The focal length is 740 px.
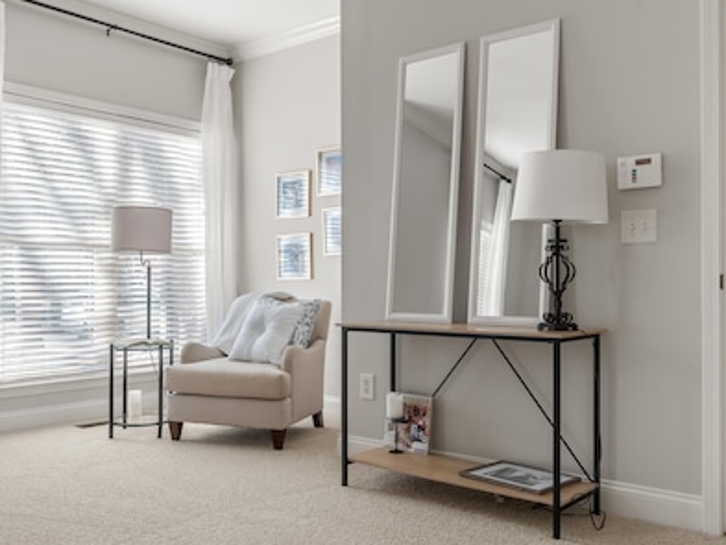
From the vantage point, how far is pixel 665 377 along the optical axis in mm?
2863

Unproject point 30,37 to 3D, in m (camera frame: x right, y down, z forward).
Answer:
(-2.12, -1.50, 4.67)

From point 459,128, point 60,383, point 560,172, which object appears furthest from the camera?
point 60,383

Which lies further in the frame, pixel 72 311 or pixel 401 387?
pixel 72 311

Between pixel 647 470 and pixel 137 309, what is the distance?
3633 millimetres

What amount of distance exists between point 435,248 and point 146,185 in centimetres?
271

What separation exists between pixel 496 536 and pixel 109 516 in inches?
58.4

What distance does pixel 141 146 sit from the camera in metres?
5.31

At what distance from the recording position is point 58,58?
481cm

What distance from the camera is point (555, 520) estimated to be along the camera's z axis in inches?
105

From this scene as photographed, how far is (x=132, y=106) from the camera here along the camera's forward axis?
5213 millimetres

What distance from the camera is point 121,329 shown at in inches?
202

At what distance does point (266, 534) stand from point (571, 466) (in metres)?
1.28

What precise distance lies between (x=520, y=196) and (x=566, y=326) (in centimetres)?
53

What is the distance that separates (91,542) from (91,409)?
2.53 m

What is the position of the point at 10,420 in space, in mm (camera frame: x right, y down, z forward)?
(-2193, 918, 4494)

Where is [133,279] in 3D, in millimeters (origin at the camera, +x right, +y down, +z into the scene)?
(-1638, 54, 5231)

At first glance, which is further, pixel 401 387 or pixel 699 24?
pixel 401 387

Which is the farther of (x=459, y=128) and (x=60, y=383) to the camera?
(x=60, y=383)

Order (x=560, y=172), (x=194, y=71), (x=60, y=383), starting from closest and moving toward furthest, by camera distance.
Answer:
(x=560, y=172) < (x=60, y=383) < (x=194, y=71)

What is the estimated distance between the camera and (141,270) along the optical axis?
17.3 feet

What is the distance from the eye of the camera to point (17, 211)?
459 centimetres

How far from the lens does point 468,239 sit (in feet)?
11.2
